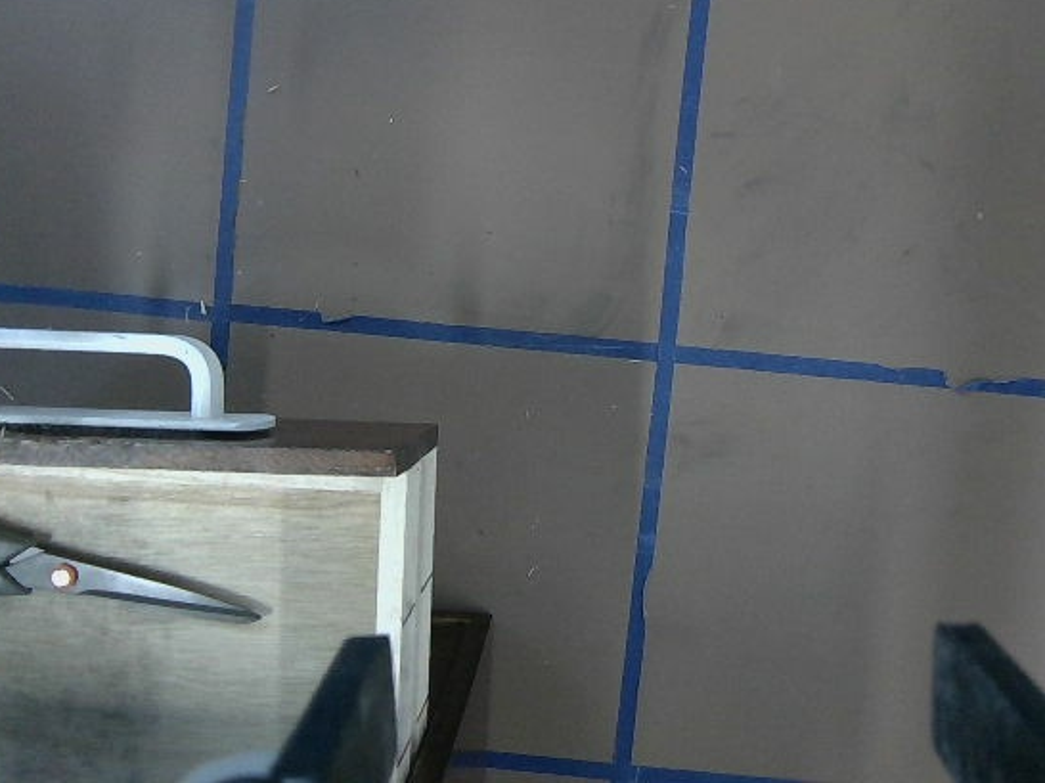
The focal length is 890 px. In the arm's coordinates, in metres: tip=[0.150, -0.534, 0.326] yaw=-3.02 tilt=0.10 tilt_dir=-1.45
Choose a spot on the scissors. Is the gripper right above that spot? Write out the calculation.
Scissors: at (10, 561)
Spot straight below the gripper: (620, 431)
Offset right in the picture ~ -0.256 m
Offset up in the picture ~ -0.034 m
Picture right, in the arm's axes = (cos(yaw), sin(yaw)) = (cos(-3.02), sin(-3.02)) = (-0.993, -0.121)
Picture up, in the arm's axes = (-sin(yaw), cos(yaw)) = (0.121, -0.993)
Move = offset right * picture right + offset up * picture up = -0.256 * (-0.993, -0.121) + (-0.034) * (0.121, -0.993) = (0.250, 0.065) m
Goal = tip + move = (0.150, -0.534) + (0.250, 0.065) = (0.400, -0.469) m
Length of the move = sqrt(0.250**2 + 0.065**2) = 0.258 m
Lined up (within 0.02 m)? 0.258 >= 0.02, so no
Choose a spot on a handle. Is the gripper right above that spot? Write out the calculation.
Handle: at (201, 366)
Spot straight below the gripper: (620, 431)
Offset right in the picture ~ -0.186 m
Offset up in the picture ~ 0.044 m
Picture right, in the arm's axes = (cos(yaw), sin(yaw)) = (cos(-3.02), sin(-3.02)) = (-0.993, -0.121)
Picture up, in the arm's axes = (-sin(yaw), cos(yaw)) = (0.121, -0.993)
Move = offset right * picture right + offset up * picture up = -0.186 * (-0.993, -0.121) + 0.044 * (0.121, -0.993) = (0.190, -0.021) m
Goal = tip + move = (0.150, -0.534) + (0.190, -0.021) = (0.340, -0.555) m
Length of the move = sqrt(0.190**2 + (-0.021)**2) = 0.191 m
Lined up (within 0.02 m)? 0.191 >= 0.02, so no
